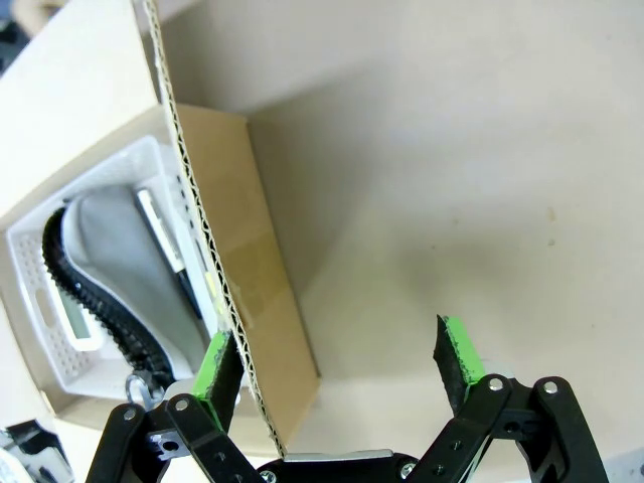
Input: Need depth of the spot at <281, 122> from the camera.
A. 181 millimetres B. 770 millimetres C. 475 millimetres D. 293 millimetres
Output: D
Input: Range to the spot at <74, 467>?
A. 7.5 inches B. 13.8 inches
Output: B
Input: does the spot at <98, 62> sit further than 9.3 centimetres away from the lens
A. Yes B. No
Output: A
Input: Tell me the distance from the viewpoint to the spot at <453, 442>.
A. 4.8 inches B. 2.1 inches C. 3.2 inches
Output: C
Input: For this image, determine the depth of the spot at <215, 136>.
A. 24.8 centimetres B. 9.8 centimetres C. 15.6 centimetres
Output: A
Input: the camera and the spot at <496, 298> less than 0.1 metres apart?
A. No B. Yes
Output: A
